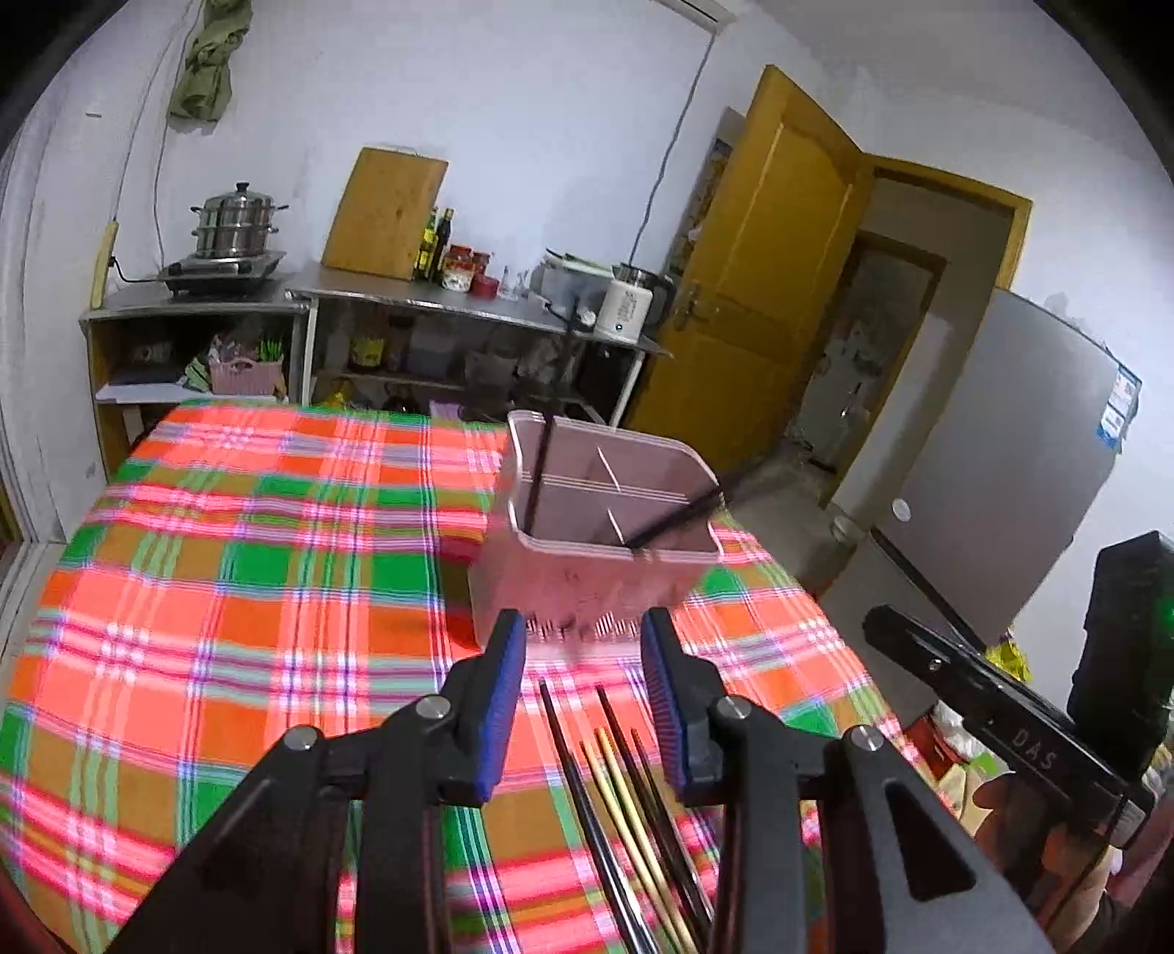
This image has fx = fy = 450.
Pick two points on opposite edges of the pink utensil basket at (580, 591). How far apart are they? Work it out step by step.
Real size ≈ 16.9 cm
Edges: (574, 657), (625, 430)
Size in the image = √((625 − 574)² + (657 − 430)²) = 233 px
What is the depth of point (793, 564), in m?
2.047
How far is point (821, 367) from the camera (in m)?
3.187
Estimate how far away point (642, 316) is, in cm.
130.5
